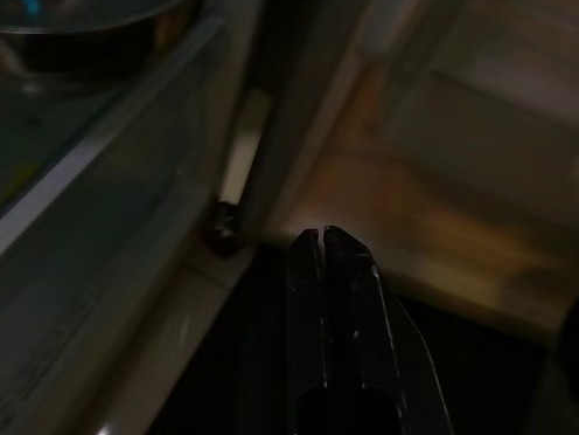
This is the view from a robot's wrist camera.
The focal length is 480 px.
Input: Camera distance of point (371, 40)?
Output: Roughly 11.0 in.
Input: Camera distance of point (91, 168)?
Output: Roughly 10.7 in.
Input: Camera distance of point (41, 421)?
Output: Roughly 14.4 in.
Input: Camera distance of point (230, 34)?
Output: Roughly 13.2 in.
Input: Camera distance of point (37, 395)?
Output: Roughly 13.6 in.
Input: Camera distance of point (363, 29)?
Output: Roughly 11.0 in.
